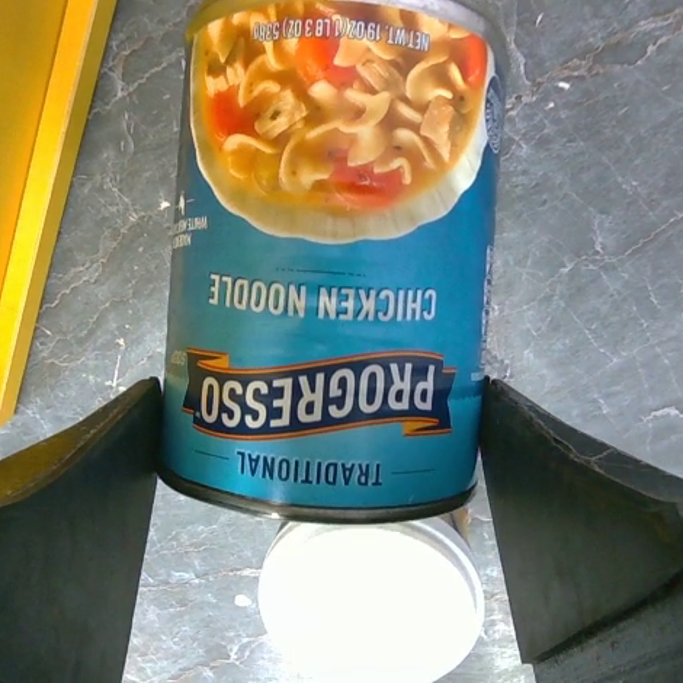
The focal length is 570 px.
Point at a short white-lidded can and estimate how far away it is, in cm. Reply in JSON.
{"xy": [377, 603], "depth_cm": 16.0}
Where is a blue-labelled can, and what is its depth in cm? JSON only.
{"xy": [345, 112], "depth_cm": 11.0}
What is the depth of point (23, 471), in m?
0.089
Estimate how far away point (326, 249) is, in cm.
11.2
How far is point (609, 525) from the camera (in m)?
0.080
